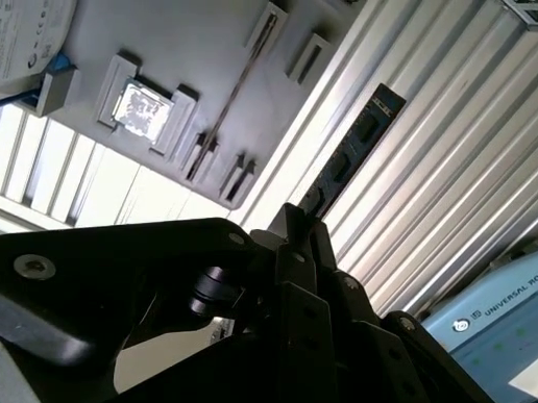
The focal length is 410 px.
> The square silver processor — how wide is it in reality? (in cm) A rough figure will do. Just the number.
4
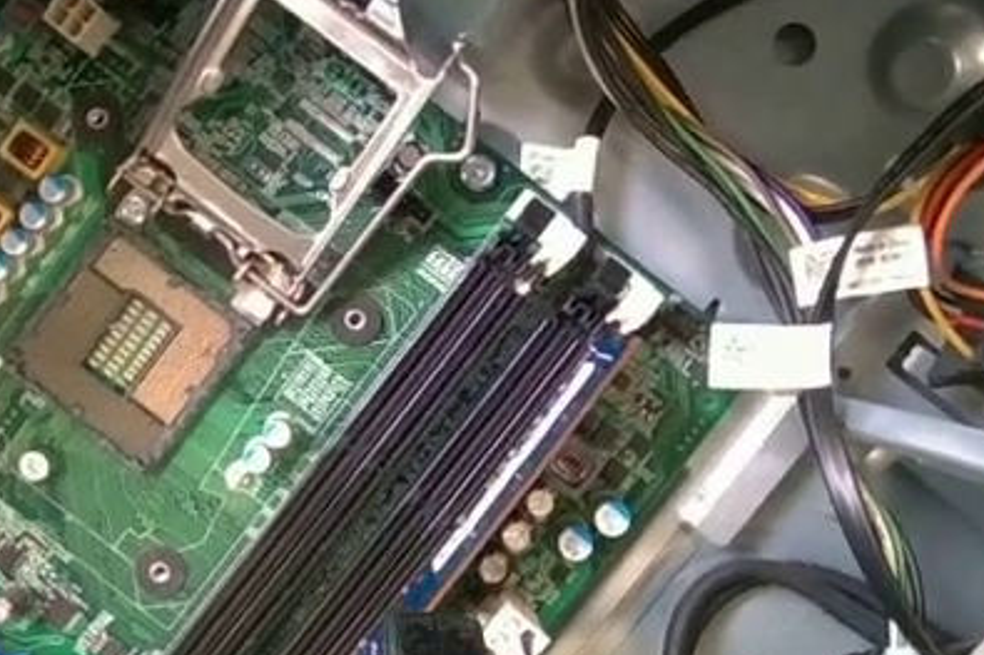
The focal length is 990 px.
> The chip socket near [128, 349] — how wide is it in reality? (in cm) A rough figure will do. Just the number.
4
